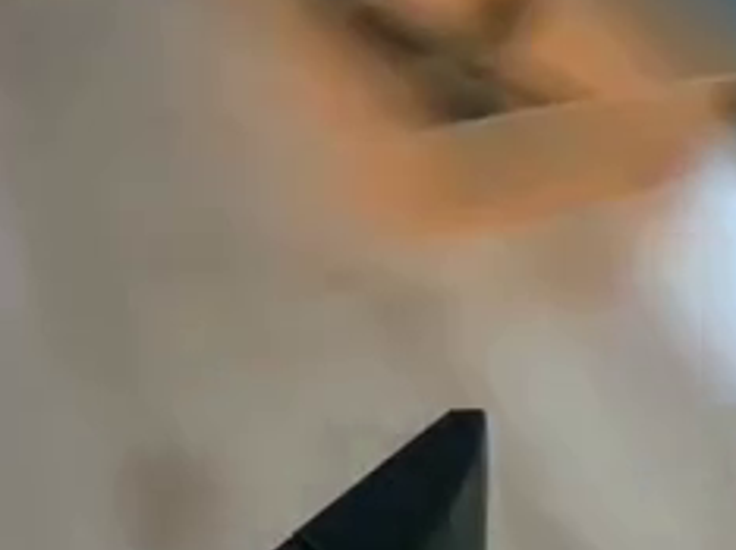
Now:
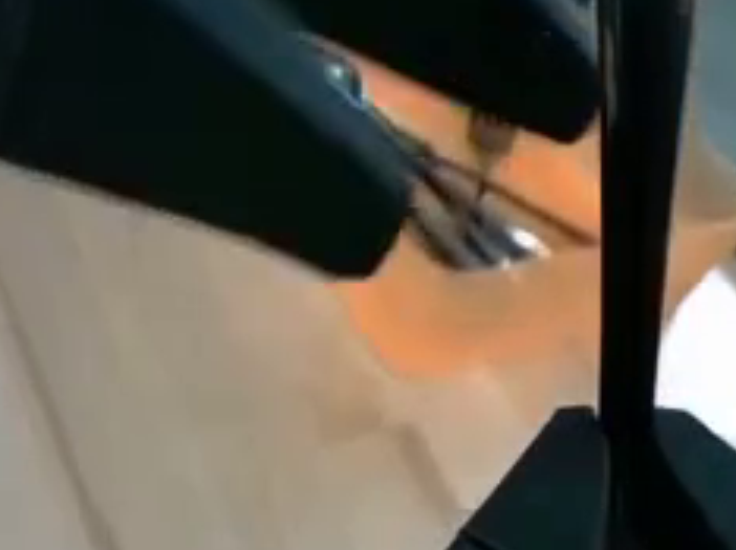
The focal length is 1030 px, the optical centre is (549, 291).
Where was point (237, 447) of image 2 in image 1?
[234, 302]
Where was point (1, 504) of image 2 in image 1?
[19, 348]
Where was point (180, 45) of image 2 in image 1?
moved
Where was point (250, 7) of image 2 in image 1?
moved
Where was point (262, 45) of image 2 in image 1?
moved
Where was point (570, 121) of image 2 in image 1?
moved
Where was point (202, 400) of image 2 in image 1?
[205, 262]
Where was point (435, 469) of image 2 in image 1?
[421, 321]
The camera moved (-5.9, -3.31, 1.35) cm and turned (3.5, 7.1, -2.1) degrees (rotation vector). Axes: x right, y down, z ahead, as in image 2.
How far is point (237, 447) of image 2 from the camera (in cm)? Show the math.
In image 1: (234, 302)
Lens distortion: small
With the camera's turn undone = (234, 302) rotated by (-3.5, -7.1, 2.1) degrees = (86, 353)
Parallax in x = 86 - 237 = -151 px
Pixels from centre = 86 - 549 = -463 px
Depth = (focal length * move right - pixels from centre * move ahead) / parallax = (1030 * (-5.9) - (-463) * 1.35) / (-151) = (-6077 - (-625.05)) / (-151) = -5451.95 / (-151) = 36.1 cm
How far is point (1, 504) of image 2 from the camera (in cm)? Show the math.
In image 1: (19, 348)
Lens distortion: small
With the camera's turn undone = (19, 348) rotated by (-3.5, -7.1, 2.1) degrees = (-161, 395)
Parallax in x = -161 - 1 = -162 px
Pixels from centre = -161 - 549 = -710 px
Depth = (focal length * move right - pixels from centre * move ahead) / parallax = (1030 * (-5.9) - (-710) * 1.35) / (-162) = (-6077 - (-958.5)) / (-162) = -5118.5 / (-162) = 31.6 cm
